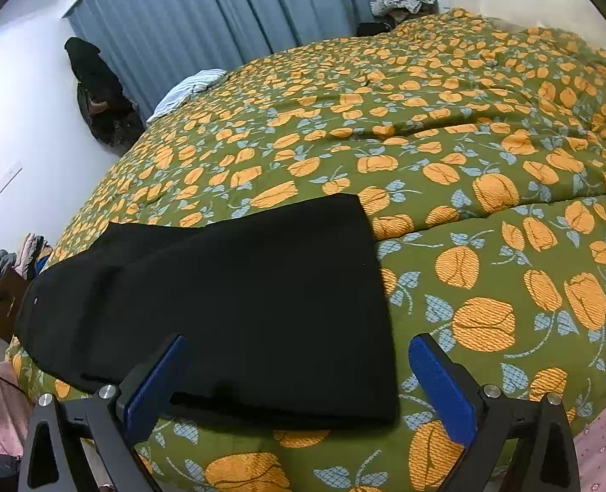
For this image, determine the depth of the spot at (506, 358).
11 centimetres
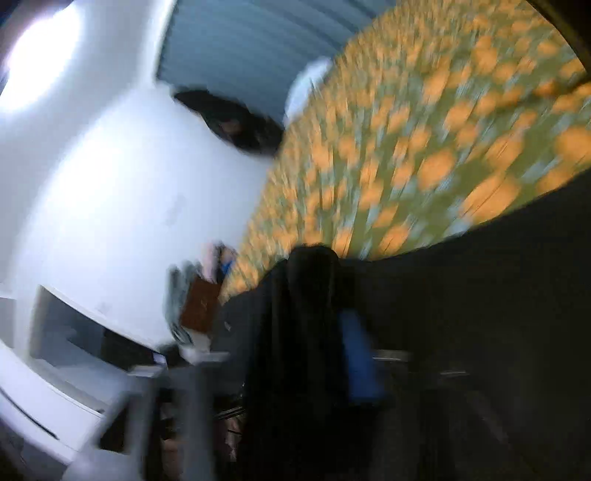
For this image, determine the depth of the spot at (192, 197).
220 centimetres
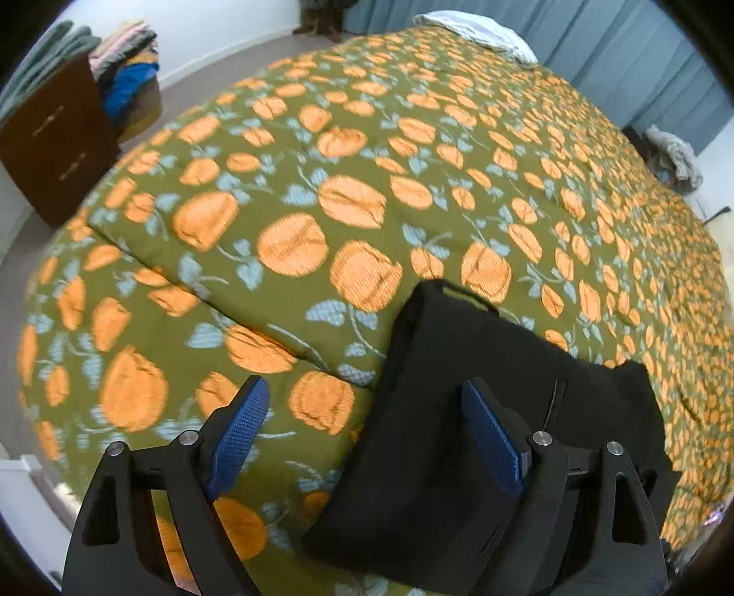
For this image, determine the depth of the spot at (203, 473).
6 centimetres
